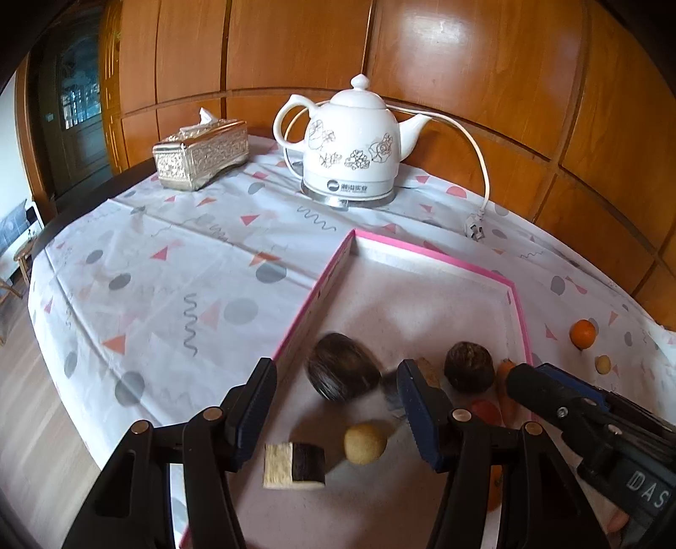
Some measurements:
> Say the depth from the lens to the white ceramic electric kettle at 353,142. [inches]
approximately 11.8in
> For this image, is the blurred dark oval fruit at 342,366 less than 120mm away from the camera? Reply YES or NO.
NO
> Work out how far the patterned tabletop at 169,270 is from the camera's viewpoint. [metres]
approximately 0.244m
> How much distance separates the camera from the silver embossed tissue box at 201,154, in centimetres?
approximately 36.1cm
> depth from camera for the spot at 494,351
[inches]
approximately 8.0in
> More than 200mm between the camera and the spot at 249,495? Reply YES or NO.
NO
